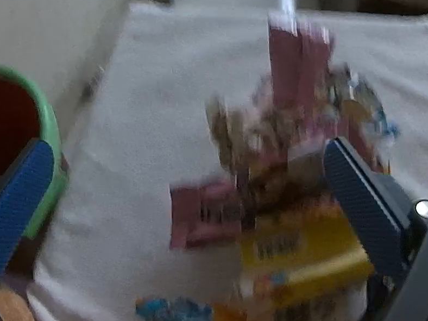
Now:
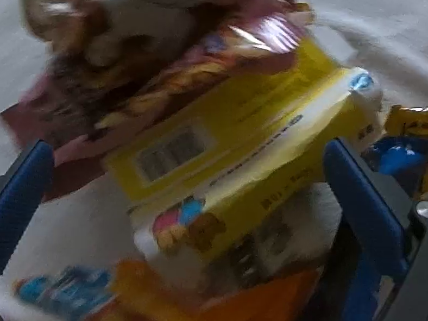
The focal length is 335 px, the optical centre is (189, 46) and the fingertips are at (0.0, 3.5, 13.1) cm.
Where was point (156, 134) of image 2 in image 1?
[274, 232]
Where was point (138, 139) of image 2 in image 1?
[263, 232]
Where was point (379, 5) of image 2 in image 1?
out of view
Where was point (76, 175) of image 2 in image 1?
[216, 241]
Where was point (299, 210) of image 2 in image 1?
[342, 299]
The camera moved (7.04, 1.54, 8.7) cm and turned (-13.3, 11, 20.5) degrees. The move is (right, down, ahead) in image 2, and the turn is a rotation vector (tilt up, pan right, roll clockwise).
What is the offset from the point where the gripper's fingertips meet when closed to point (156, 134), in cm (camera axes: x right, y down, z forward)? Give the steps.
In image 1: (274, 232)
Lens distortion: too large to triangulate
Depth ≈ 13.6 cm
Right of the camera = (x − centre x) × depth ÷ focal length = (156 − 189) × 13.6 ÷ 335 = -1.3 cm
Down from the camera = (y − centre y) × depth ÷ focal length = (134 − 46) × 13.6 ÷ 335 = 3.6 cm
Offset = (right, down, depth) − fingertips = (-1.3, 3.6, 13.6) − (0.0, 3.5, 13.1) = (-1.3, 0.1, 0.5) cm
Between the fingers? yes
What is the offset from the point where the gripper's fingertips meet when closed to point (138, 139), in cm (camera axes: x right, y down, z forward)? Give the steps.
In image 1: (263, 232)
Lens distortion: too large to triangulate
Depth ≈ 13.6 cm
Right of the camera ≈ -2.2 cm
Down from the camera ≈ 3.9 cm
Offset = (right, down, depth) − fingertips = (-2.2, 3.9, 13.6) − (0.0, 3.5, 13.1) = (-2.2, 0.4, 0.5) cm
Between the fingers? maybe
